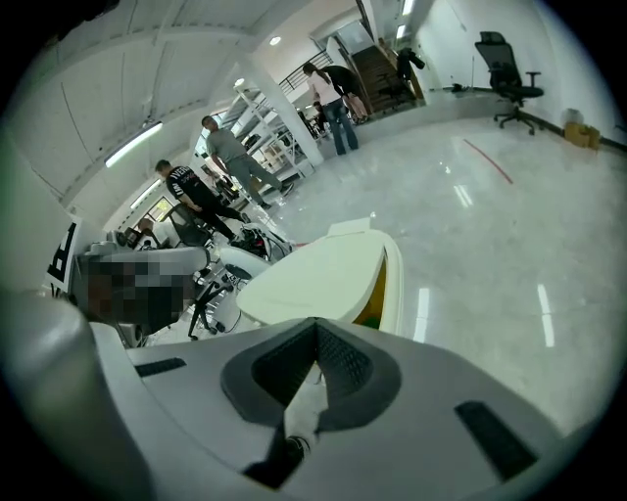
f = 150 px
Camera-to-spot at pixel (311,179) range?
222cm.
Guess how far the spot at pixel (334,176) is from the lens.
176cm.
depth from camera for the spot at pixel (343,179)
155cm.
How far from the spot at pixel (334,176) is the spot at pixel (361,120)?
167cm.
Which of the spot at pixel (318,174) and the spot at pixel (394,202) is the camera farther from?
The spot at pixel (318,174).
What's the range from the camera to the spot at pixel (361,120)?
221cm.
